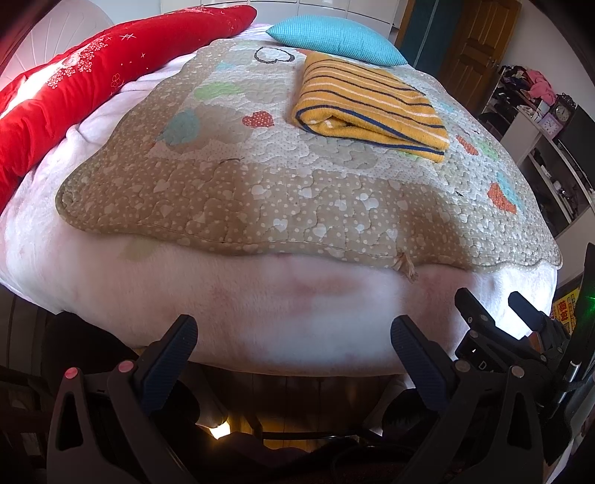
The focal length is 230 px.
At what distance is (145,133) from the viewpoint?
228mm

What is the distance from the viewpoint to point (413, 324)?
0.092 metres

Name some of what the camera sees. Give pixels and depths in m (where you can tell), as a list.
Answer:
- long red cushion [92, 75]
- beige patchwork quilt [298, 193]: 0.191 m
- turquoise pillow [335, 38]
- white fleece blanket [259, 309]: 0.153 m

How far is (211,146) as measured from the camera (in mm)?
217

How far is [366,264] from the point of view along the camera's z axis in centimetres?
16.9

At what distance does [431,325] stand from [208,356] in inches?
7.11

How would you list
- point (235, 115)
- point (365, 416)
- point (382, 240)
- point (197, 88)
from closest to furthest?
point (382, 240) → point (235, 115) → point (197, 88) → point (365, 416)

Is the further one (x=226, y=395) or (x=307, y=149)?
(x=226, y=395)

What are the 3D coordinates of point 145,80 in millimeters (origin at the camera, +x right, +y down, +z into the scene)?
(-341, -390, 335)

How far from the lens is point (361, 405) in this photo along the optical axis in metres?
0.534

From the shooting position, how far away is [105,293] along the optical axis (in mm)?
136

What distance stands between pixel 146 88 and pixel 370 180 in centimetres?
48.2

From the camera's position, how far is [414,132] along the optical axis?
0.222m

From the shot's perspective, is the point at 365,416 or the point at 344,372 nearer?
the point at 344,372

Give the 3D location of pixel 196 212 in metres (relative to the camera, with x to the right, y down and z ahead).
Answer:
(-0.076, -0.030, 0.168)

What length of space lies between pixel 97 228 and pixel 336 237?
206 millimetres

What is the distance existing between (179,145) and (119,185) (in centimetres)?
8.3

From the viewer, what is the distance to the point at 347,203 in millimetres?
192
